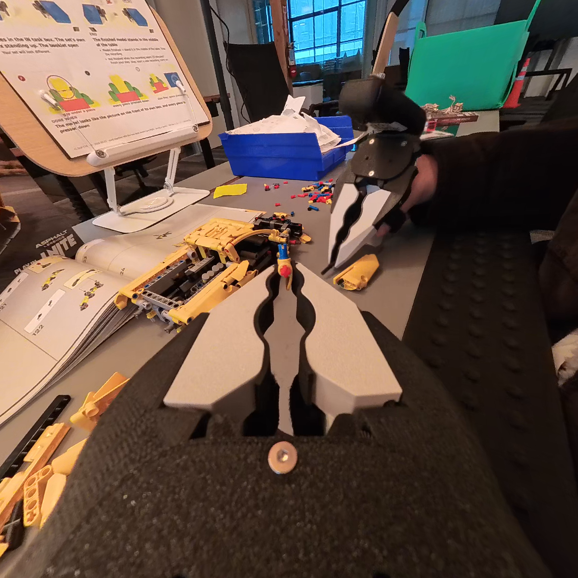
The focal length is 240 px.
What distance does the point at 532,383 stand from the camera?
0.16 meters

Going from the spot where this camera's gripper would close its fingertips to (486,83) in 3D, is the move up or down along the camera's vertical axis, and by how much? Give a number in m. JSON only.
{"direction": "up", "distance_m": 0.820}

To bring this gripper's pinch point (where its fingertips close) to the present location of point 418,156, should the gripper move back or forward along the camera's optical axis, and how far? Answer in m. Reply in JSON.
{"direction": "forward", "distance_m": 0.105}

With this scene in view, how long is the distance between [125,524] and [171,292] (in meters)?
0.27

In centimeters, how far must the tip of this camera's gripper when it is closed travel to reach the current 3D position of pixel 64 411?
23.2

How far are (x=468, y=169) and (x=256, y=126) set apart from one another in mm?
563

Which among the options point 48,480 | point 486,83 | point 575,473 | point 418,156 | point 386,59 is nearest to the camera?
point 575,473

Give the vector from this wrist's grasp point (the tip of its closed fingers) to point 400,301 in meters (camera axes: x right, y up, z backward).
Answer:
(0.119, -0.028, -0.107)

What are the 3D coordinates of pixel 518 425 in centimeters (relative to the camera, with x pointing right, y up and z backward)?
(13.9, -8.2, -14.6)

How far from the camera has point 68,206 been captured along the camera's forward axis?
277.2 cm

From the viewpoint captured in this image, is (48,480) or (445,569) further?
(48,480)

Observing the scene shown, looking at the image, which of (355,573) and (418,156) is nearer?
(355,573)

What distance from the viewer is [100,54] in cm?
38.8

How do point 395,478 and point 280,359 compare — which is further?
point 280,359

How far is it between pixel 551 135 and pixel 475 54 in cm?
116.0

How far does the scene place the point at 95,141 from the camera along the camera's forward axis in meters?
0.38

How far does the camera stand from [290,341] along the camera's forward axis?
23.6cm

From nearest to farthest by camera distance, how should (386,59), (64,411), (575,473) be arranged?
(575,473) < (64,411) < (386,59)

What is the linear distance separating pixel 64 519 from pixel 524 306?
30.0cm

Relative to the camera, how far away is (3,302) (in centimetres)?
30.5

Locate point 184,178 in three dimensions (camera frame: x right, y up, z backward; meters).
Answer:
(-1.362, 1.444, -3.156)

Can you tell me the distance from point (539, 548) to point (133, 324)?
1.129ft

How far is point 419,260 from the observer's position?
30.8cm

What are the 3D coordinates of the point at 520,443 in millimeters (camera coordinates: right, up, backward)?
(133, -89, -140)

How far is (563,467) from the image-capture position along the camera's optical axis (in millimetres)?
130

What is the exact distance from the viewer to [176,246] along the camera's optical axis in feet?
1.24

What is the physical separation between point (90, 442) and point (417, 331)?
21.9 cm
